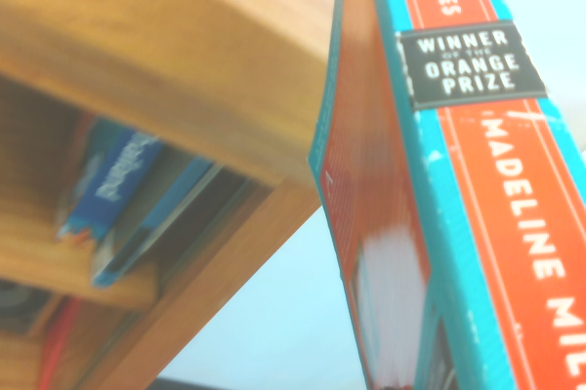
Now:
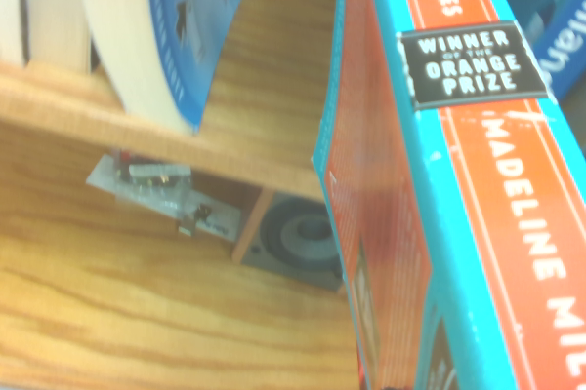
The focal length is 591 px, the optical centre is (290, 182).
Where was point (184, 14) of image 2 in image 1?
out of view
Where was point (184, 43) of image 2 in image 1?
out of view
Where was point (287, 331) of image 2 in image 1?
out of view
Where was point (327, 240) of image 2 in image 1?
[10, 293]
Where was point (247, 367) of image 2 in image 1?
out of view
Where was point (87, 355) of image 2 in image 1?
out of view
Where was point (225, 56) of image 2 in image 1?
out of view
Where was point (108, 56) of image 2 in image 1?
out of view
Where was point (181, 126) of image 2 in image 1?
out of view
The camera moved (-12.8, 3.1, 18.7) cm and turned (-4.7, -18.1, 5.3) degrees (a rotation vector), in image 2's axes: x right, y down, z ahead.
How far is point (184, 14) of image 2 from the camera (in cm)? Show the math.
Same point in image 1: out of view, so can't triangulate
Depth ≈ 31.0 cm
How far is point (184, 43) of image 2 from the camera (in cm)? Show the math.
Same point in image 1: out of view, so can't triangulate
Depth ≈ 31.1 cm
